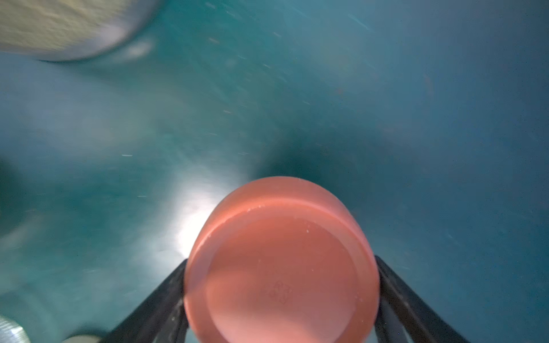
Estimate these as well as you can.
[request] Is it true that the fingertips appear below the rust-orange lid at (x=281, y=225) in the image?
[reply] yes
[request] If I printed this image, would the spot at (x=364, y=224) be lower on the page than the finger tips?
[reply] no
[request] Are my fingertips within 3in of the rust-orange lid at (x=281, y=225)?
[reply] yes
